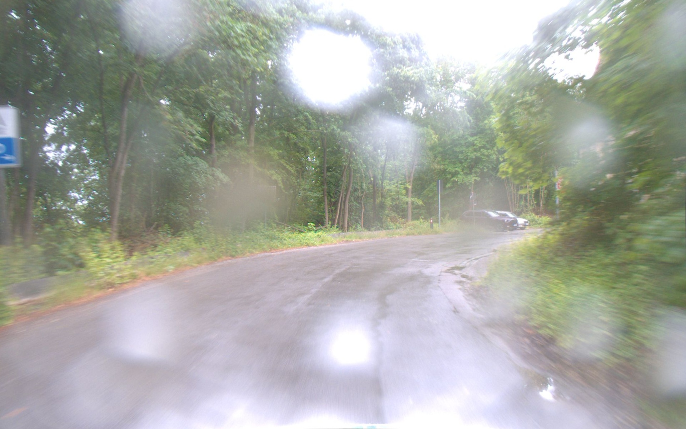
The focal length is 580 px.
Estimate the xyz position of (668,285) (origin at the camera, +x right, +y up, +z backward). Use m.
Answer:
(3.41, -0.75, -6.15)

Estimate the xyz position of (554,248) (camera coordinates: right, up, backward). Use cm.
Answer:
(406, -71, -1140)

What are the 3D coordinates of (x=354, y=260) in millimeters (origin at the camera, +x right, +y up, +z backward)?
(181, -1499, -18391)

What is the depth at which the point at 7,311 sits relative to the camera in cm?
742

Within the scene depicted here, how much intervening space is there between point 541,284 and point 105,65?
50.8ft

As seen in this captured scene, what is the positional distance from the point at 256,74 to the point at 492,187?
55734 mm

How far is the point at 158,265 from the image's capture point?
12.7m

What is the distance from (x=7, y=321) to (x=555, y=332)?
272 inches

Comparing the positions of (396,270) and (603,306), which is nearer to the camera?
(603,306)

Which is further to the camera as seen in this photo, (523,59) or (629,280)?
(523,59)

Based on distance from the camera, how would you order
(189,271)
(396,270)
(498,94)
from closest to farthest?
1. (498,94)
2. (189,271)
3. (396,270)

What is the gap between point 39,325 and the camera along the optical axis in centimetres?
737

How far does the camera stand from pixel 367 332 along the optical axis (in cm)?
737

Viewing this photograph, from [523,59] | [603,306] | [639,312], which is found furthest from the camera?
[523,59]

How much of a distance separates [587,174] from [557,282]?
4.49m

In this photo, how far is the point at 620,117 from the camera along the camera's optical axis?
10.1 m

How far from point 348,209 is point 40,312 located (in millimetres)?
31371

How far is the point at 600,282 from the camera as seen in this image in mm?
8022

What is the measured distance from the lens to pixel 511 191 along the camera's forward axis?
6473 centimetres

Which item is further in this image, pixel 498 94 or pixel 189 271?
pixel 189 271

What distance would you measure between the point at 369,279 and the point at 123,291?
5.38m

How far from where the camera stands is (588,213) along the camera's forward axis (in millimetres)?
9520

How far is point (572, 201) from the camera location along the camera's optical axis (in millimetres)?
10632
